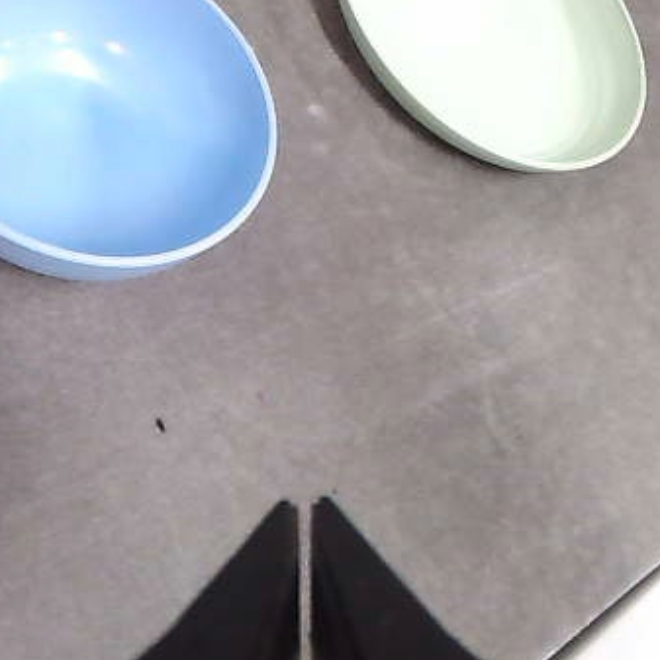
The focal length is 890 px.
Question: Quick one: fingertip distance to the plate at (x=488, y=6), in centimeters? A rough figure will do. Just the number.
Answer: 45

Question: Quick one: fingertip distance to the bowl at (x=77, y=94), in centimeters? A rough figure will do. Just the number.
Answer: 28

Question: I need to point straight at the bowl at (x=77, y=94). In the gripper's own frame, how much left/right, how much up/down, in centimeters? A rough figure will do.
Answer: left 9, then up 3

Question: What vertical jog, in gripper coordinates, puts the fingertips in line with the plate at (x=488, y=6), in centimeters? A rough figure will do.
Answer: up 6

